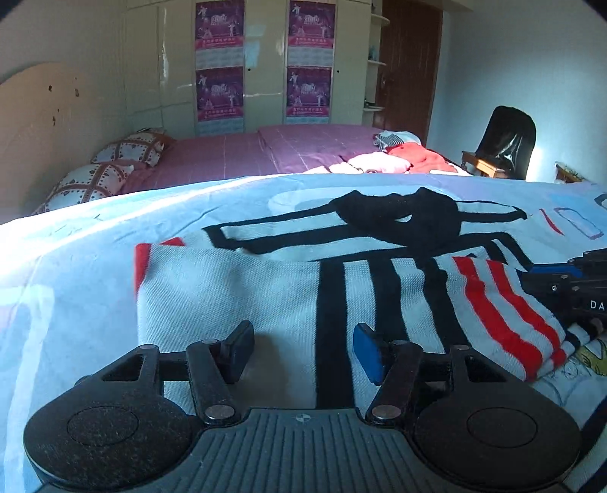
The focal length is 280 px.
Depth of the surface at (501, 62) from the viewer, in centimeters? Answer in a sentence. Relative to the camera, the surface at (501, 62) sits at a depth of 174.0 cm.
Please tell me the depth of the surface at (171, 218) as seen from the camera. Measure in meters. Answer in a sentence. The surface at (171, 218) sits 0.255 m from the camera.
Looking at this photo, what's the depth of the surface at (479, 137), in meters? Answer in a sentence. The surface at (479, 137) appears at a camera distance of 2.401 m.
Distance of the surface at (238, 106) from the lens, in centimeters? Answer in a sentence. The camera sees the surface at (238, 106) at a depth of 204.9 cm.
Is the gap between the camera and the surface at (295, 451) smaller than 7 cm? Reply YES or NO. YES
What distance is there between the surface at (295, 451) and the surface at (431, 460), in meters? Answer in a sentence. The estimated distance from the surface at (431, 460) to the surface at (295, 451) is 0.029 m.
